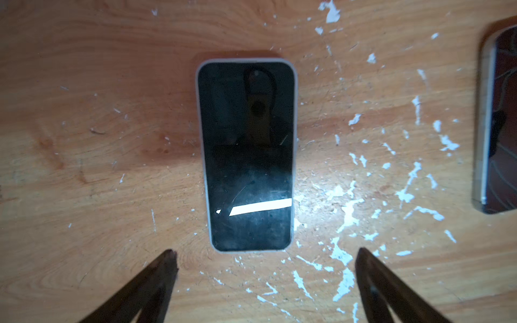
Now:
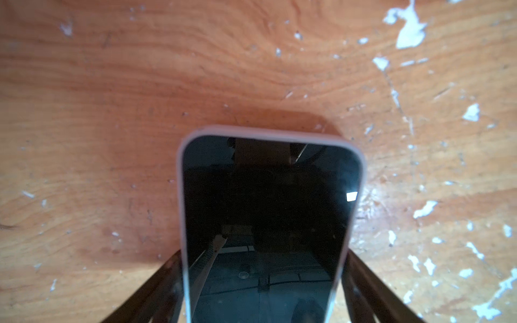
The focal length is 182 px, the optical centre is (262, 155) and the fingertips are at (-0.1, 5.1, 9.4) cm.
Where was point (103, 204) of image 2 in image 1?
[162, 117]
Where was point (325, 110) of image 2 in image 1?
[291, 56]
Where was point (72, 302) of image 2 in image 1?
[132, 192]
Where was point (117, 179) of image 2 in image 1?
[172, 100]
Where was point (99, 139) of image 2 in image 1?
[164, 74]
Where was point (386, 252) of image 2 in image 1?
[334, 150]
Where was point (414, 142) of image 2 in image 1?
[342, 76]
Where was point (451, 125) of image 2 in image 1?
[361, 66]
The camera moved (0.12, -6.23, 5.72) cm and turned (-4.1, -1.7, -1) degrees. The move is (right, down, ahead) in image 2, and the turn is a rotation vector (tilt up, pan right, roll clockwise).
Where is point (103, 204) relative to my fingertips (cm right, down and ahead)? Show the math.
Same point in image 1: (162, 117)
Lens distortion: small
With the camera's turn undone = (162, 117) rotated by (4.1, 1.7, 1) degrees = (168, 102)
Disparity in y = 102 − 204 = -102 px
Pixels from centre = 102 − 155 = -53 px
Depth = (focal length × move down − pixels from centre × move ahead) / disparity = (182 × (-6.23) − (-53) × 5.72) / (-102) = (-1133.86 − (-303.16)) / (-102) = -830.7 / (-102) = 8.1 cm
Right of the camera ≈ -7.1 cm
Down from the camera ≈ 2.0 cm
From the fingertips = (right, down, depth) − fingertips = (-7.1, 2.0, 8.1) − (-0.1, 5.1, 9.4) = (-7.0, -3.1, -1.3) cm
Would the fingertips close on that exact spot? no
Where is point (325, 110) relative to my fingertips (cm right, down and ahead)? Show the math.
Same point in image 1: (291, 56)
Lens distortion: small, but non-square pixels can throw off triangulation
Depth ≈ 7.7 cm
Right of the camera = (x − centre x) × depth / focal length = (325 − 262) × 7.7 / 182 = 2.7 cm
Down from the camera = (y − centre y) × depth / focal length = (110 − 155) × 7.7 / 182 = -1.9 cm
From the fingertips = (right, down, depth) − fingertips = (2.7, -1.9, 7.7) − (-0.1, 5.1, 9.4) = (2.8, -7.0, -1.7) cm
Would the fingertips close on that exact spot? no
